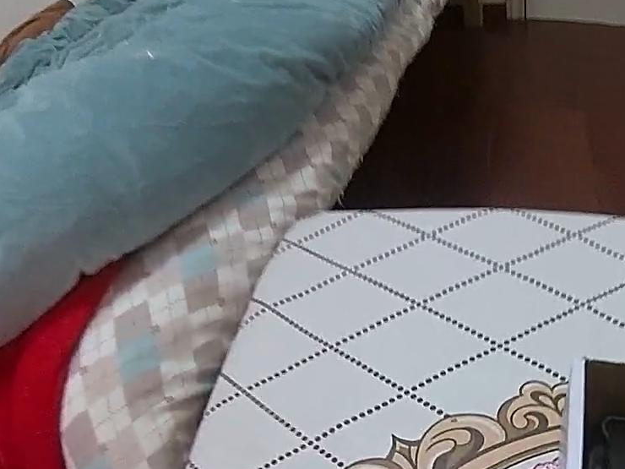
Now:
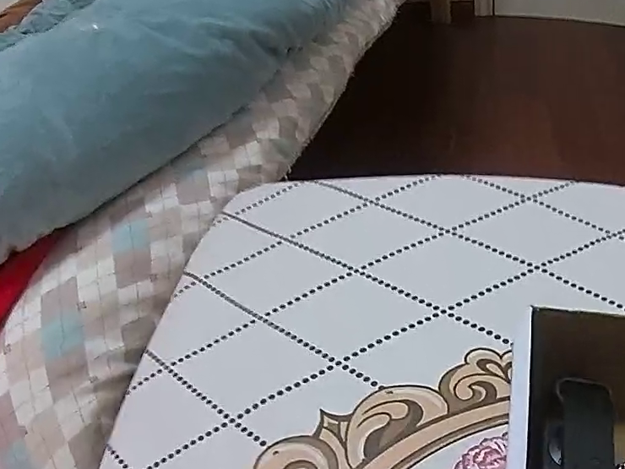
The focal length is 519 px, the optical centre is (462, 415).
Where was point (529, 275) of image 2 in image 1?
[575, 312]
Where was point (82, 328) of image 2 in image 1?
[156, 350]
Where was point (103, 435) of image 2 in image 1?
[181, 451]
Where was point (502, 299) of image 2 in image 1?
[551, 334]
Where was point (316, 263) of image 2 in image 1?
[380, 295]
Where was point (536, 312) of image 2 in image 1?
[588, 363]
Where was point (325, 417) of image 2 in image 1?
[397, 442]
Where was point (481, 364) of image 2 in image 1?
[534, 396]
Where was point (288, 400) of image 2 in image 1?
[362, 425]
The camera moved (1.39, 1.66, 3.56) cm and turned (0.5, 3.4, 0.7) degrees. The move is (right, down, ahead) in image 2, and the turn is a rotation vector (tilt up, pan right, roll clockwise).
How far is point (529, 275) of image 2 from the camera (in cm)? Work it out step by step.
Same point in image 1: (575, 312)
Lens distortion: small
Corrected for the turn = (575, 312) rotated by (-0.5, -3.4, -0.7) degrees = (542, 317)
Parallax in y = 317 - 275 = 42 px
Pixels from centre = 317 - 415 = -98 px
Depth = (focal length * move down - pixels from centre * move ahead) / parallax = (519 * 1.66 - (-98) * 3.56) / 42 = (861.54 - (-348.88)) / 42 = 1210.42 / 42 = 28.8 cm
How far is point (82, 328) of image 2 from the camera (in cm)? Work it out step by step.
Same point in image 1: (156, 350)
Lens distortion: too large to triangulate
Depth by eye ~ 26.2 cm
